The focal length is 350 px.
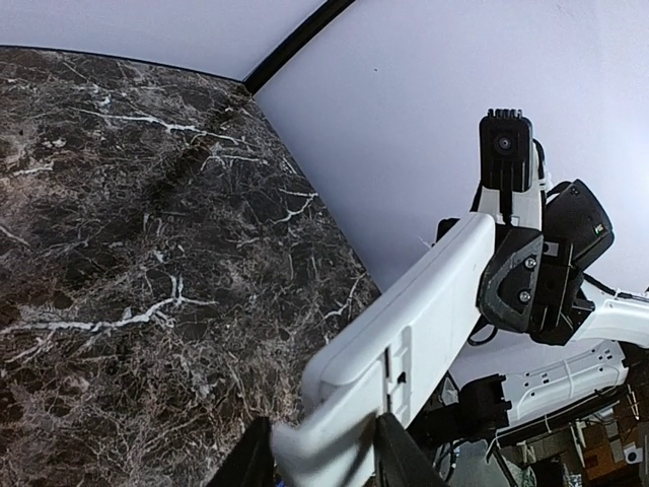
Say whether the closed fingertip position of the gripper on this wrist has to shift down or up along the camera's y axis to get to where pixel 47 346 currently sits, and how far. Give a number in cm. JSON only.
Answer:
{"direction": "down", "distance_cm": 2.1}

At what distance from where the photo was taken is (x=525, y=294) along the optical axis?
0.182 meters

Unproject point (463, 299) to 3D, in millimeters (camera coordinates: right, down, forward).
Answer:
(62, 23, 136)

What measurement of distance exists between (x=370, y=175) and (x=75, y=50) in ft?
1.902

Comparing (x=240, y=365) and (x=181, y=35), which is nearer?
(x=240, y=365)

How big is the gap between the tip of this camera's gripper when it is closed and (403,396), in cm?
2.8

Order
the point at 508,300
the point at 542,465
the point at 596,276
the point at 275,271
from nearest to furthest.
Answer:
the point at 508,300 < the point at 275,271 < the point at 596,276 < the point at 542,465

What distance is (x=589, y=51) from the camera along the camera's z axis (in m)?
0.433

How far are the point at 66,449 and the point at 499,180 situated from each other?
350 mm

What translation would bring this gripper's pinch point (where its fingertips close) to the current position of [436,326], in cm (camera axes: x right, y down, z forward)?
(3.9, -2.6, 2.2)

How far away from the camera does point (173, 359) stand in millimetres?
277

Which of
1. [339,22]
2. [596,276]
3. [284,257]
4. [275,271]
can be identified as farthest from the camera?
[339,22]

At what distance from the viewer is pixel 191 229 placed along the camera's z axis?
37.3 cm

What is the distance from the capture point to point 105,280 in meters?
0.264

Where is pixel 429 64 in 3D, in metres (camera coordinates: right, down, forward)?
(0.219, -0.348, 0.586)

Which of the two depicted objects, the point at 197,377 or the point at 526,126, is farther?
the point at 197,377

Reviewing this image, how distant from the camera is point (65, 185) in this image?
27.0 centimetres

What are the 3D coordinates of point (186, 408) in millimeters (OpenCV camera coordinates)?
(-110, 139, 260)

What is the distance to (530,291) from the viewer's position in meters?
0.182

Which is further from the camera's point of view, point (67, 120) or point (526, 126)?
point (67, 120)

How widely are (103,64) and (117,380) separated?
0.418 meters

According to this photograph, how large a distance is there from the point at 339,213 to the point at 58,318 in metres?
0.585

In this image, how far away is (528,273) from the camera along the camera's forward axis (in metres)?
0.181

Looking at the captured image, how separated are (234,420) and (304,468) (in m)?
0.252

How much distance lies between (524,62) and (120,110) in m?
0.668

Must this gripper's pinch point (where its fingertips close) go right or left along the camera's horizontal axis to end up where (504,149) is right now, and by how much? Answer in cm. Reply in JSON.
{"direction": "right", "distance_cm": 11.9}

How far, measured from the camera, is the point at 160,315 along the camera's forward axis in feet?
0.956
